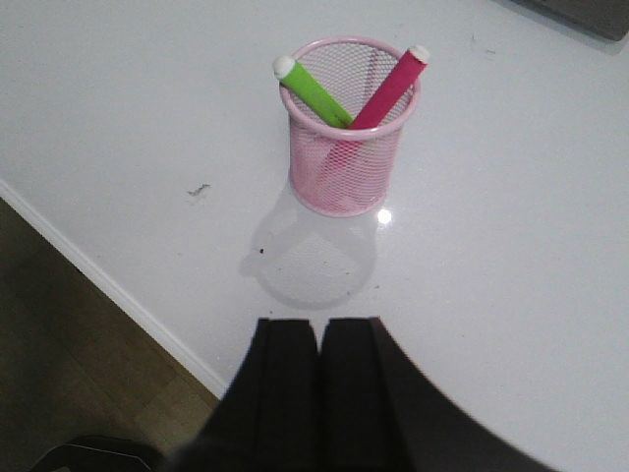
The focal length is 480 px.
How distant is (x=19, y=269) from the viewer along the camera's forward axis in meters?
1.176

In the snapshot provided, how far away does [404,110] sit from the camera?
306mm

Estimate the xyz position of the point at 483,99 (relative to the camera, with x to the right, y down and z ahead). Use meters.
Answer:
(0.156, -0.114, 0.443)

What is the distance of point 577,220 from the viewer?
37.8 cm

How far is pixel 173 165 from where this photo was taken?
398mm

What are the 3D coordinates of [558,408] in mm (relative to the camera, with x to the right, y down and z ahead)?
(155, 115, 306)

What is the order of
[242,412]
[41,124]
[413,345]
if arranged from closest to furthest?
[242,412] < [413,345] < [41,124]

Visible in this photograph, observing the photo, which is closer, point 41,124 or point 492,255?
point 492,255

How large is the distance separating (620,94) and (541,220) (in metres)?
0.174

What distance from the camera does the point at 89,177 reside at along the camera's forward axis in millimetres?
390

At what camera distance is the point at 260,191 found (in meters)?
0.387

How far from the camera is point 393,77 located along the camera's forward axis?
0.308 metres

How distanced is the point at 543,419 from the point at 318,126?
22.8 centimetres

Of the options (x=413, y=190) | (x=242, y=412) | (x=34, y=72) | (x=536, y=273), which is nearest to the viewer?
(x=242, y=412)

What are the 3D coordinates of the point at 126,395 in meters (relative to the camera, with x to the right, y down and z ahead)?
(-0.391, 0.361, 1.029)

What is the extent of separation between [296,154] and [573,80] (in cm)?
29.7

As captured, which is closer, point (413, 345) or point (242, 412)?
point (242, 412)

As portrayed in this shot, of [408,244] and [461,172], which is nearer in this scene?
[408,244]

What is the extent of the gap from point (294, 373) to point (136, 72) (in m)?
0.427

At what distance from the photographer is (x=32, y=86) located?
0.441 meters

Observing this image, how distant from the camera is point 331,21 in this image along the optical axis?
0.498 metres

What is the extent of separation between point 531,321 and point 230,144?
0.269 meters

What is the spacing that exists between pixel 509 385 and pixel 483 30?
13.82 inches
